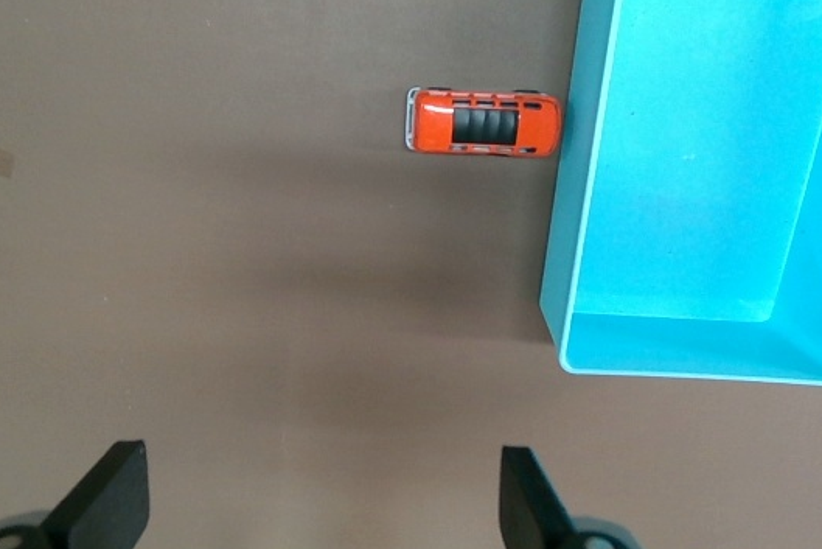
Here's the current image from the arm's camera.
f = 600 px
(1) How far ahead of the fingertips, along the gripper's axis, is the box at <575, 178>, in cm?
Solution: 30.9 centimeters
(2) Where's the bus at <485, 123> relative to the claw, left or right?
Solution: right
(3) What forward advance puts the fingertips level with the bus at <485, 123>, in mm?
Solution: 315 millimeters
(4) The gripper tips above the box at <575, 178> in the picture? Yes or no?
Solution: no
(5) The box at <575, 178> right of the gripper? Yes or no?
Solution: yes
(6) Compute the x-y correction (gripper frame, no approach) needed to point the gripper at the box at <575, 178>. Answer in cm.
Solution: 17.3 centimeters right, then 7.4 centimeters up
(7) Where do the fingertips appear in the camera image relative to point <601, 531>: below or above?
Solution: above
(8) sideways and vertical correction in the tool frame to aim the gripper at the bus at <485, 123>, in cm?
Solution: 10.4 centimeters right, then 11.5 centimeters up
